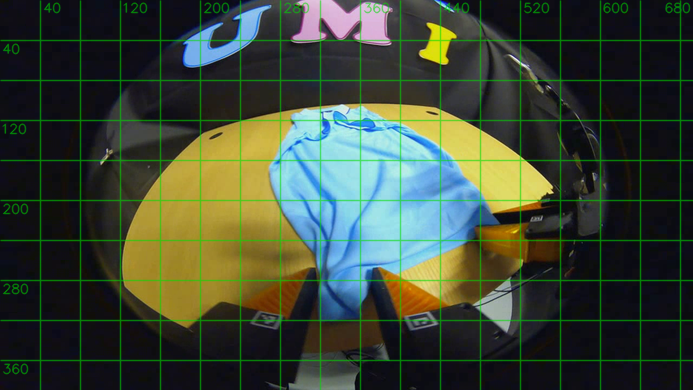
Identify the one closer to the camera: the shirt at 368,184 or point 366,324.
point 366,324
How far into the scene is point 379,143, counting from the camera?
31.4 cm
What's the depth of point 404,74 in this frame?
49.1 cm
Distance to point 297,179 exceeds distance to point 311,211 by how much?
4.6 cm
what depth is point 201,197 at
22.1 cm
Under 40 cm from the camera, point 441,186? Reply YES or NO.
YES
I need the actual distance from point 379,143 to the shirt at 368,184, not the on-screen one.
13.6 cm
